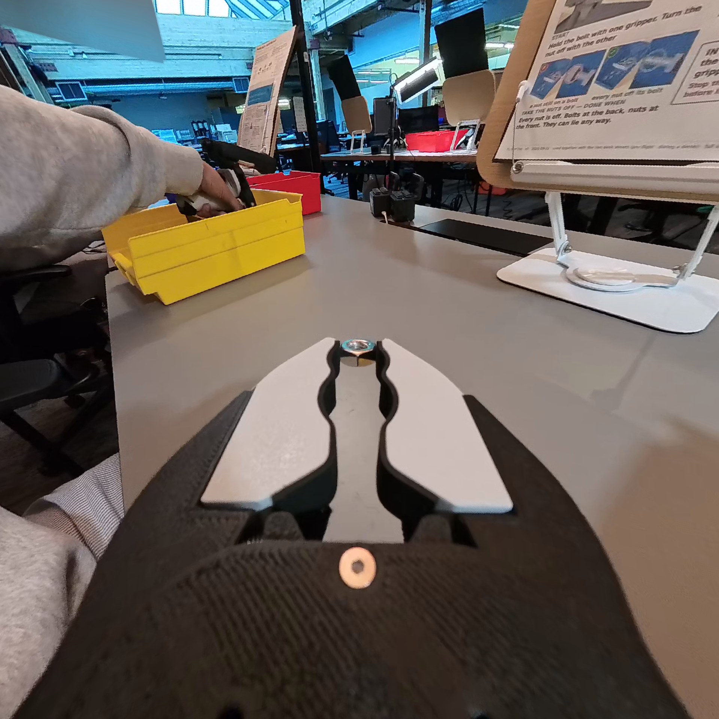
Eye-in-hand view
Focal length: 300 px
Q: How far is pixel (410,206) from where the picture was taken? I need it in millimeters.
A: 697 millimeters
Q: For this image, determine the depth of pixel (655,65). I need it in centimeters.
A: 25.9 centimeters
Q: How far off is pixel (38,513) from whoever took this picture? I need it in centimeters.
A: 29.2 centimeters
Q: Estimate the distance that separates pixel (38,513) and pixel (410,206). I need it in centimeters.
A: 77.6 centimeters
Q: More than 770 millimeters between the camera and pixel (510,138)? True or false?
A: false
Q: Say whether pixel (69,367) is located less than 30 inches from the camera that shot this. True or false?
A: false
